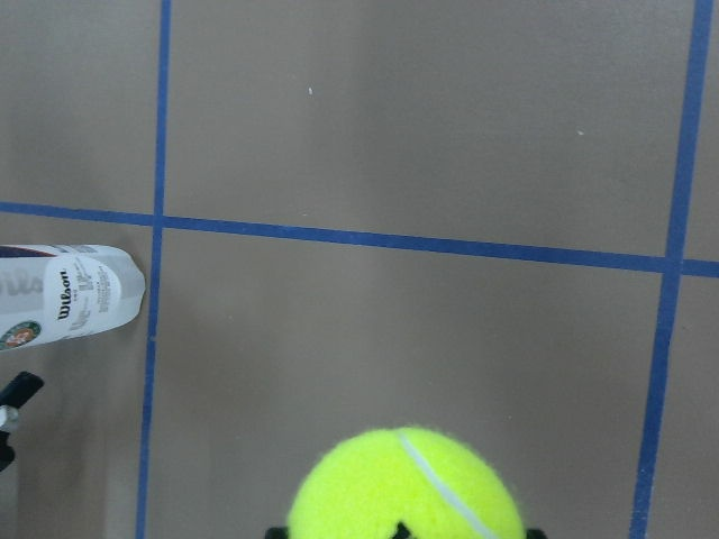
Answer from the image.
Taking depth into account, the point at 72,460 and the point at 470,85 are 48.8 cm apart.
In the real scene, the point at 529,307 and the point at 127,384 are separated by 35.4 cm, point to point.
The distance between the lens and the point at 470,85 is 36.2 cm.
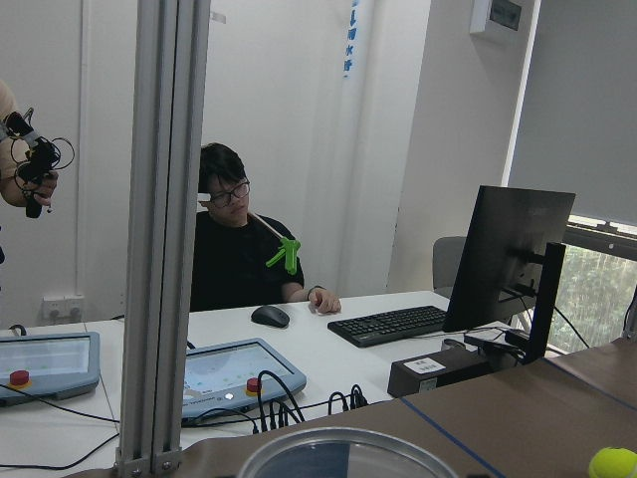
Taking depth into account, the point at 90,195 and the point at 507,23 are 232.1 cm apart.
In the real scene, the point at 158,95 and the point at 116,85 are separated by 194.7 cm, point to point.
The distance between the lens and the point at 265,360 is 97.5 cm.
